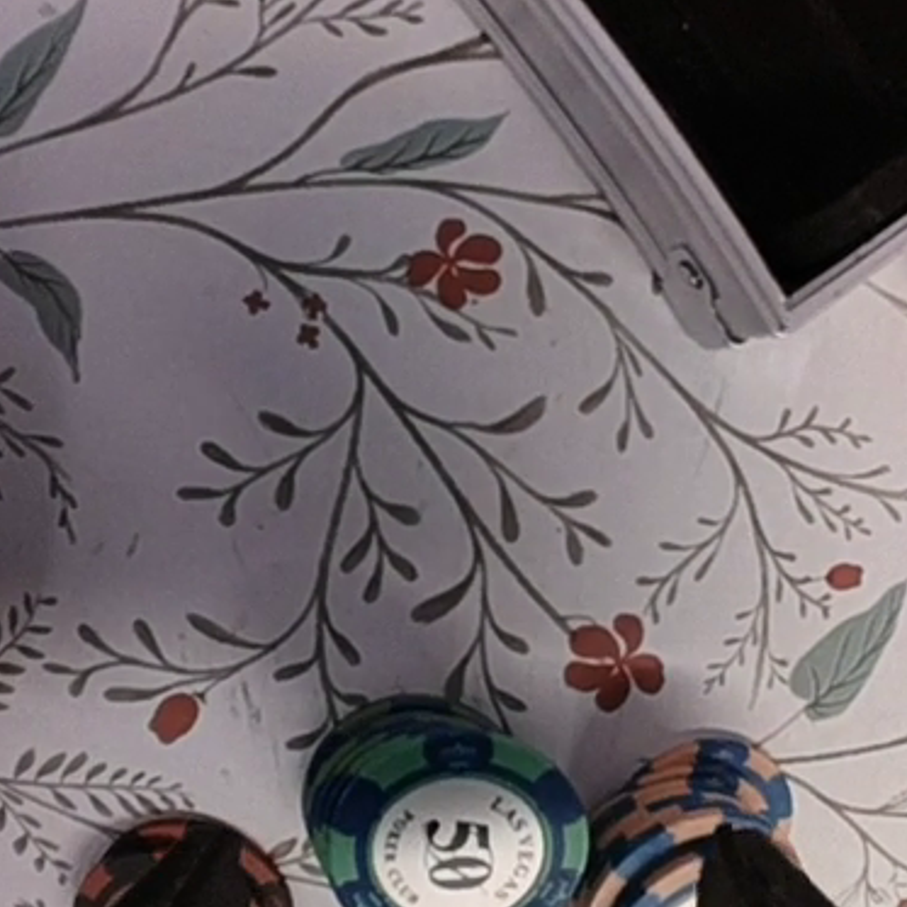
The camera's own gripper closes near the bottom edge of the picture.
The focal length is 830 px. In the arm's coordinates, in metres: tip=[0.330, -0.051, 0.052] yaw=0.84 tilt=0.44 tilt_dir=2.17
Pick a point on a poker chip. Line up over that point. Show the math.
Poker chip: pixel (443, 827)
Spot straight below the gripper: (457, 798)
Error right in the picture ≈ -0.001 m
Error up in the picture ≈ -0.005 m
Picture right, in the arm's axes = (cos(yaw), sin(yaw)) = (cos(0.84), sin(0.84)) = (0.667, 0.745)
Picture up, in the arm's axes = (-sin(yaw), cos(yaw)) = (-0.745, 0.667)
Move = error right × picture right + error up × picture up = -0.001 × (0.667, 0.745) + (-0.005) × (-0.745, 0.667) = (0.003, -0.004) m
Goal = tip + move = (0.330, -0.051) + (0.003, -0.004) = (0.333, -0.055) m
Length of the move = √(0.003² + (-0.004)²) = 0.005 m
Lined up before the move (within 0.02 m)? 0.005 < 0.02, so yes
